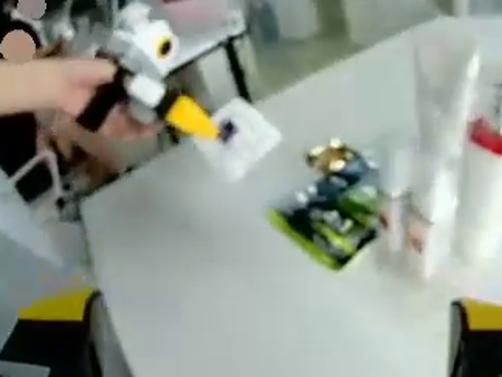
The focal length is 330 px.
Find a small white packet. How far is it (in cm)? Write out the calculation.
Position in the image: (250, 137)
Edge pixels: (210, 164), (261, 113)
Apparent size = sqrt((261 - 210)**2 + (164 - 113)**2) = 72 px
Real size ~ 6.8 cm
Distance = focal length * real size / apparent size = 330 * 6.8 / 72 = 31.2 cm
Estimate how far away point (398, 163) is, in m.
0.217
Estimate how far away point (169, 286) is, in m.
0.304
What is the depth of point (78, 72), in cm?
30.6
